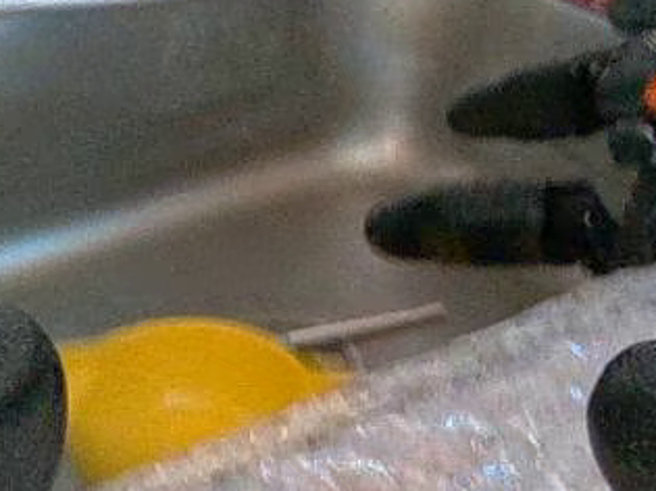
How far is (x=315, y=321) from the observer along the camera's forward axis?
0.474m

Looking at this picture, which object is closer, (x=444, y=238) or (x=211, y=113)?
(x=444, y=238)

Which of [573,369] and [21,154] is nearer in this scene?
[573,369]

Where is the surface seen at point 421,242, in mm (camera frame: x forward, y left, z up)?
(290, -32, 1)

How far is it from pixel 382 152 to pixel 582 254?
1.052ft

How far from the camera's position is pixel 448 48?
53.7 cm

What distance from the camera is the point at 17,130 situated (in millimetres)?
451

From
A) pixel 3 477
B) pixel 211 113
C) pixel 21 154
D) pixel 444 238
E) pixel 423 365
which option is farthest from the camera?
pixel 211 113

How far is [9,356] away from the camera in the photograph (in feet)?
0.296

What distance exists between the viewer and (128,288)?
482 millimetres

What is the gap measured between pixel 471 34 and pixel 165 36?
183 millimetres

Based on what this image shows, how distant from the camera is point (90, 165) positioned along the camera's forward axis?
0.487 meters

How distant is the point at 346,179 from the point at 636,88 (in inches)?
12.40

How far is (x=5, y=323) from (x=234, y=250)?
0.422m

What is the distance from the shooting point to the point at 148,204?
51.8 centimetres

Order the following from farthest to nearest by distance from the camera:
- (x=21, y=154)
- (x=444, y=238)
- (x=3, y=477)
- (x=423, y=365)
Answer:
(x=21, y=154) > (x=444, y=238) > (x=423, y=365) > (x=3, y=477)

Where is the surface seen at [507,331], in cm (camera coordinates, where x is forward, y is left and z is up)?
(19.3, -4.1, -2.0)

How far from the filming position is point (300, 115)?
0.556 m

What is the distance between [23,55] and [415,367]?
0.331 m

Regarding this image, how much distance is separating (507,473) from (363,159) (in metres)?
0.430

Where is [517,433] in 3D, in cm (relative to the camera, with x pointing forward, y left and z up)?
(17.0, -3.8, -3.8)

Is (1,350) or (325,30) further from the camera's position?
(325,30)

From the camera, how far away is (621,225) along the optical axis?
0.860 ft
